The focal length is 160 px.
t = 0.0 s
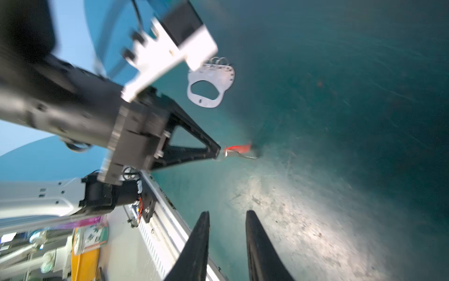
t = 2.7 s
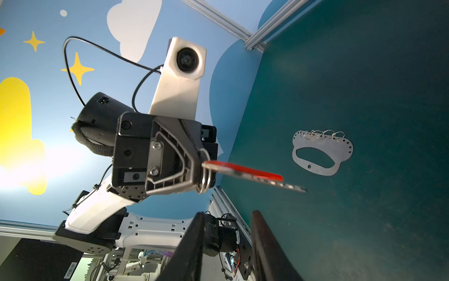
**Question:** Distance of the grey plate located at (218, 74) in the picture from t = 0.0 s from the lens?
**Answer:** It's roughly 12.2 inches from the lens.

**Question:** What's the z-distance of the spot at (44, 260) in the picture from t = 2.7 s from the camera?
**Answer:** It's roughly 24.8 inches from the lens.

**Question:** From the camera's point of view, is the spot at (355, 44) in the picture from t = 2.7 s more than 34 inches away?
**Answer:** no

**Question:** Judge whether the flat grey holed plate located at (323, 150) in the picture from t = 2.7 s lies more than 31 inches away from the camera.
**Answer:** no

